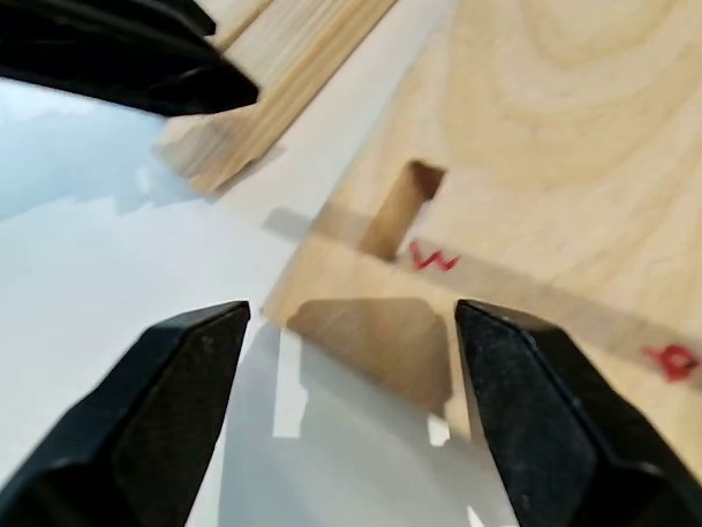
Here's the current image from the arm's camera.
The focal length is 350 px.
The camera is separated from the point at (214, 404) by 3 inches.
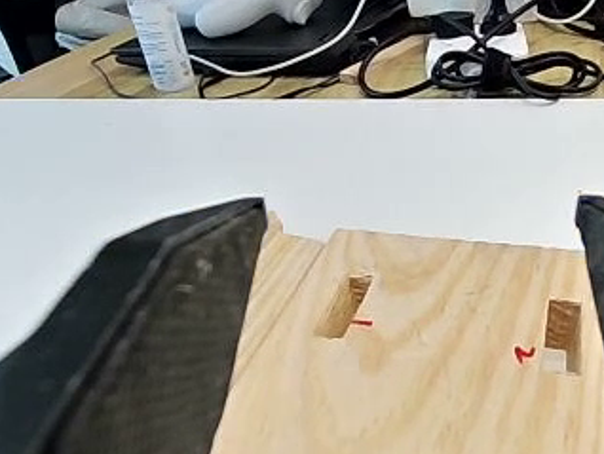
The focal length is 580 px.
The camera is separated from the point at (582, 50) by 20 inches.
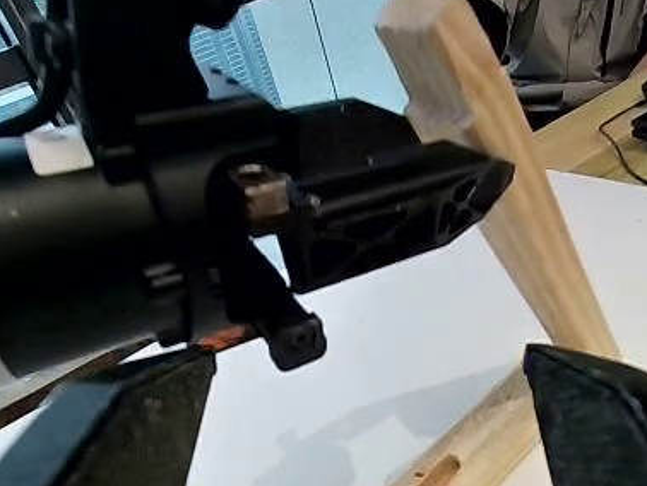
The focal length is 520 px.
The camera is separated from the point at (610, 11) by 37 inches.
